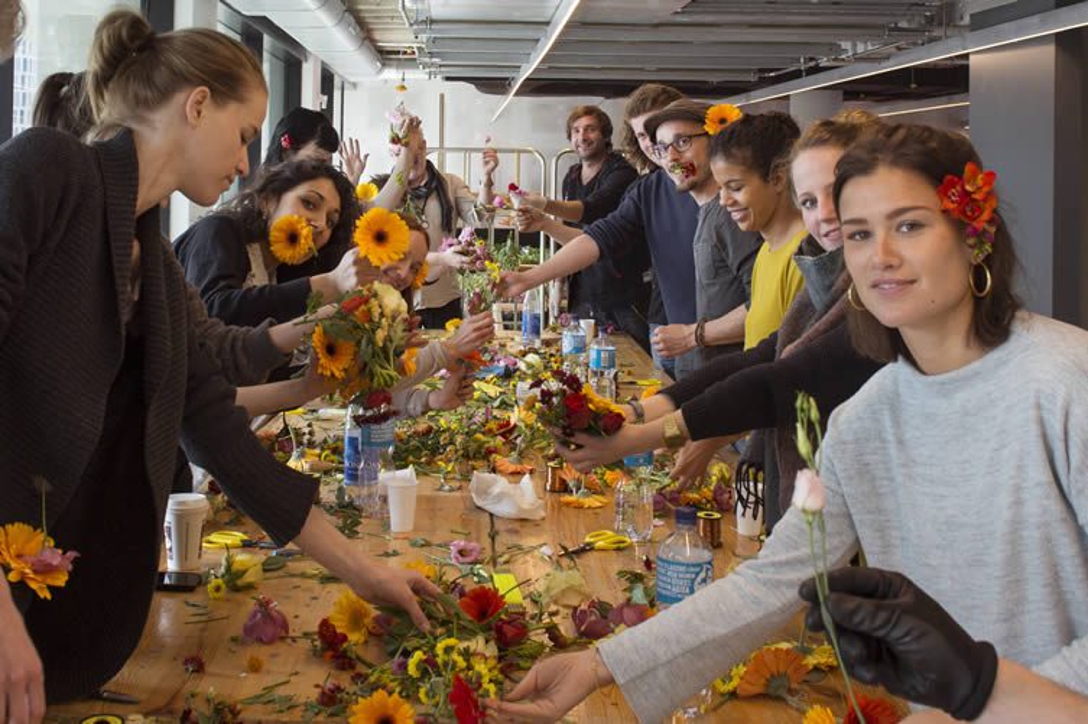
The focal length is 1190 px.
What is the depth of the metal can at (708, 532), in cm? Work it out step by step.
Edge pixels: (711, 510), (712, 548)
Physical size: about 8.1 cm
Size in the image = sqrt((712 - 711)^2 + (548 - 510)^2) = 38 px
Depth = focal length * physical size / size in the image = 1190 * 8.1 / 38 = 253.7 cm
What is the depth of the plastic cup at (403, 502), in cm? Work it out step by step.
Edge pixels: (402, 477), (399, 535)
Physical size: about 12.9 cm
Size in the image = sqrt((402 - 399)^2 + (535 - 477)^2) = 58 px
Depth = focal length * physical size / size in the image = 1190 * 12.9 / 58 = 264.7 cm
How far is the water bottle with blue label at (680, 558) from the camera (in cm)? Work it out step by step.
Edge pixels: (682, 506), (682, 600)
Physical size: about 16.0 cm
Size in the image = 600 - 506 = 94 px
Depth = focal length * physical size / size in the image = 1190 * 16.0 / 94 = 202.6 cm
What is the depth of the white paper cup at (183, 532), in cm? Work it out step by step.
Edge pixels: (190, 492), (178, 572)
Physical size: about 15.9 cm
Size in the image = sqrt((190 - 178)^2 + (572 - 492)^2) = 81 px
Depth = focal length * physical size / size in the image = 1190 * 15.9 / 81 = 233.6 cm
